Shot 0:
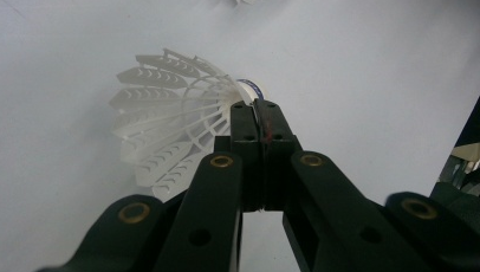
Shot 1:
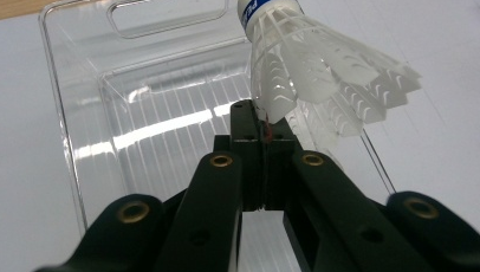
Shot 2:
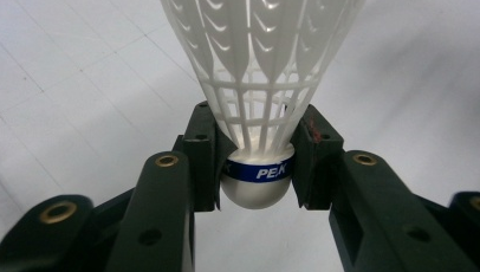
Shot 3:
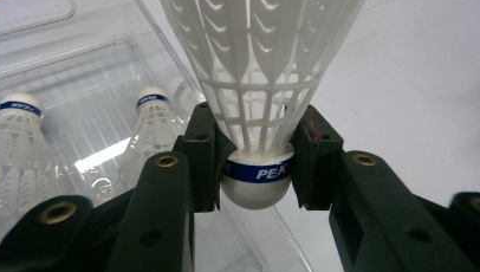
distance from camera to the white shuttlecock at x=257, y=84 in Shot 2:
7 cm
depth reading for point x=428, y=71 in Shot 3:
32 cm
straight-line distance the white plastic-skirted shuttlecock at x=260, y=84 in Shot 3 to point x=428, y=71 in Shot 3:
35 cm
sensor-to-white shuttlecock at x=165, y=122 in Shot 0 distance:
13 cm
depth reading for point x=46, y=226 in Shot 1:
18 cm
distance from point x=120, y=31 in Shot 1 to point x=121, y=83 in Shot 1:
5 cm
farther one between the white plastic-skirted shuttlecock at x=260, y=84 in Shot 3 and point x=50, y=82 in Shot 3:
Point x=50, y=82 in Shot 3
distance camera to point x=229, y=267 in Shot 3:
19 cm
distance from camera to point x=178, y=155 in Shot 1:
21 cm
